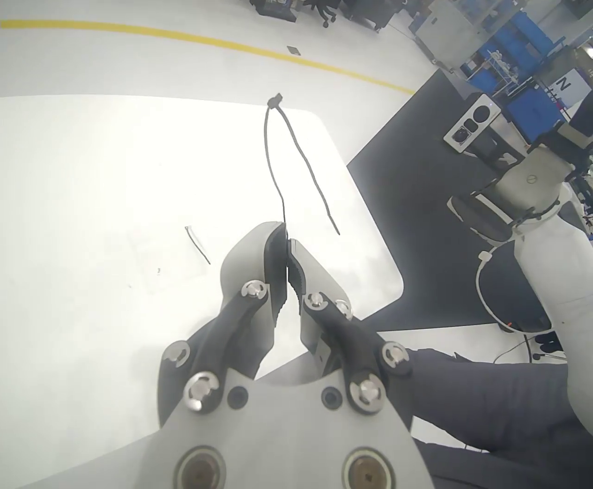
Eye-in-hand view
From the lens, the short loose strip seen at [197, 243] is about 0.39 m away.
The camera's distance to point [370, 170] comes out to 0.87 m.
Point [130, 330] is at a depth of 0.30 m.
Comparing how far point [121, 140] and point [319, 335] are from the camera, the farther is point [121, 140].
